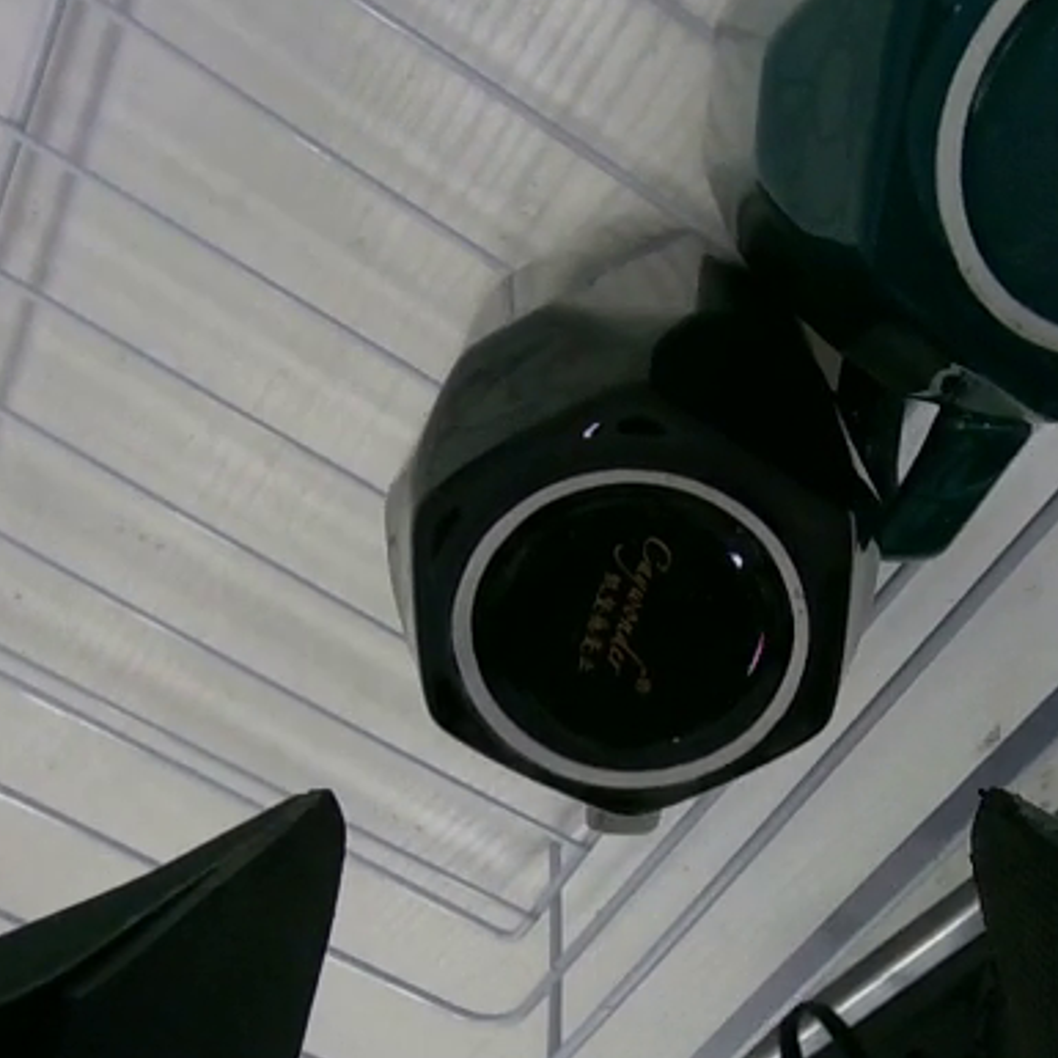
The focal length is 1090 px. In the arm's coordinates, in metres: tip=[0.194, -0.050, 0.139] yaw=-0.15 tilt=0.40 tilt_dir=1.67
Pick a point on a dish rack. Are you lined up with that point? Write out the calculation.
Dish rack: at (78, 603)
Spot straight below the gripper: (651, 770)
Gap right in the image ≈ -0.174 m
Gap up in the image ≈ -0.042 m (measured in the arm's xy plane; from this camera angle, the point appears above the landing spot)
Image right, in the arm's axes = (cos(yaw), sin(yaw)) = (cos(-0.15), sin(-0.15)) = (0.989, -0.149)
Image up, in the arm's axes = (-sin(yaw), cos(yaw)) = (0.149, 0.989)
Move = gap right × image right + gap up × image up = -0.174 × (0.989, -0.149) + (-0.042) × (0.149, 0.989) = (-0.178, -0.016) m
New position = tip + move = (0.194, -0.050) + (-0.178, -0.016) = (0.016, -0.066) m
Distance to move = √((-0.178)² + (-0.016)²) = 0.179 m
Lined up (within 0.02 m)? 0.179 ≥ 0.02, so no
